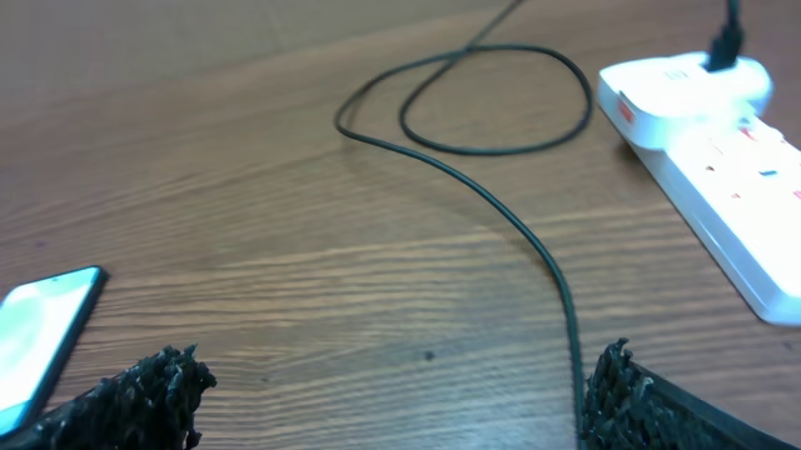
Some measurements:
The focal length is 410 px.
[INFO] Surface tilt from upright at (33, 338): 89°
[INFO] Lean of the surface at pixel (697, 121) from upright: 4°
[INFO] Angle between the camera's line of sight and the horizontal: 45°
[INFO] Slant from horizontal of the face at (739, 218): 9°
